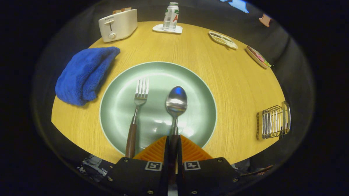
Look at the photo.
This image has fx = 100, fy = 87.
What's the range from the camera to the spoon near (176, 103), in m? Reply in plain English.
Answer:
The camera sees the spoon near (176, 103) at a depth of 0.168 meters.
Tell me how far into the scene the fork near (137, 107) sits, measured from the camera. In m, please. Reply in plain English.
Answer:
Judging by eye, the fork near (137, 107) is 0.159 meters from the camera.
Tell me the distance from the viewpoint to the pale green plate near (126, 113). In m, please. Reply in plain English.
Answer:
The distance between the lens and the pale green plate near (126, 113) is 0.154 meters.
